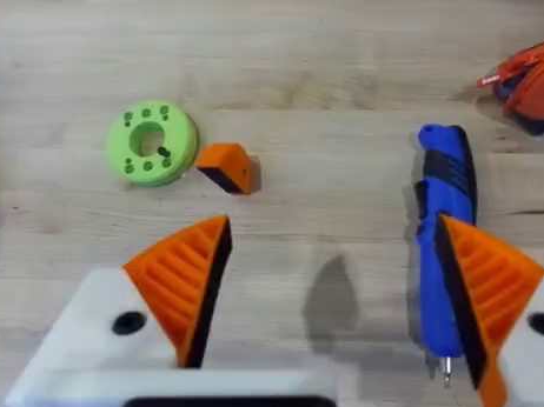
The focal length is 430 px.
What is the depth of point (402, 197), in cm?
41.7
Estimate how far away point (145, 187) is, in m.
0.44
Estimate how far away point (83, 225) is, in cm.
43.7
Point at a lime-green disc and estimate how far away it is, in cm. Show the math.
Position in the image: (154, 169)
Opposite edges: (120, 174), (183, 112)
Size in the image = sqrt((183 - 120)^2 + (174 - 112)^2) = 88 px
Real size ≈ 8.7 cm
Depth = focal length * real size / size in the image = 430 * 8.7 / 88 = 42.5 cm
